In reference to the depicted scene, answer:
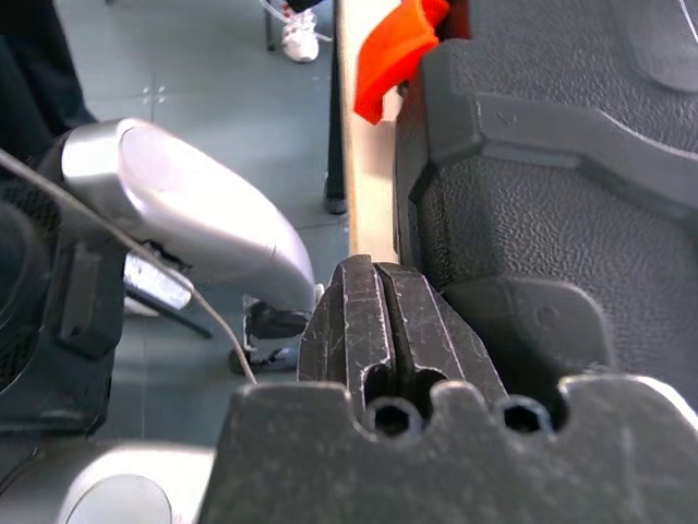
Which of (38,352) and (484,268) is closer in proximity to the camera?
(484,268)

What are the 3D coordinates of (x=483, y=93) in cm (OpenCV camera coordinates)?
(3.6, -4.4, 11.2)

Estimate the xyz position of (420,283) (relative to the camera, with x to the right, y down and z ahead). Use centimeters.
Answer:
(1.6, 0.5, 8.9)

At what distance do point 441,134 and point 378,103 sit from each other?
2.33 inches

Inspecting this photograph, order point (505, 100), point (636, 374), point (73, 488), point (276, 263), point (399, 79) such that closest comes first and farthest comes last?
point (636, 374)
point (505, 100)
point (399, 79)
point (73, 488)
point (276, 263)

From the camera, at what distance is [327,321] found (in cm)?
7.2

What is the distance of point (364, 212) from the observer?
0.532 feet

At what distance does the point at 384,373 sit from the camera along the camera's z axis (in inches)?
2.43

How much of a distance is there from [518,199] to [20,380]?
26.4cm

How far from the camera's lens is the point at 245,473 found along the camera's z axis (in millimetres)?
43

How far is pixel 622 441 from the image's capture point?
0.151ft

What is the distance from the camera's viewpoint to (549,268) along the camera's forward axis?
9.6cm

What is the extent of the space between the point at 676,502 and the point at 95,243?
12.57 inches

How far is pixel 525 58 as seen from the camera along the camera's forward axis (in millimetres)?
122

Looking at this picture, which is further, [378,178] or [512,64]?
[378,178]

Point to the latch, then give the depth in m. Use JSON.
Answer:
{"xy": [395, 56], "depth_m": 0.144}

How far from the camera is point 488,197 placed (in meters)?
0.102

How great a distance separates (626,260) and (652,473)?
0.253 ft
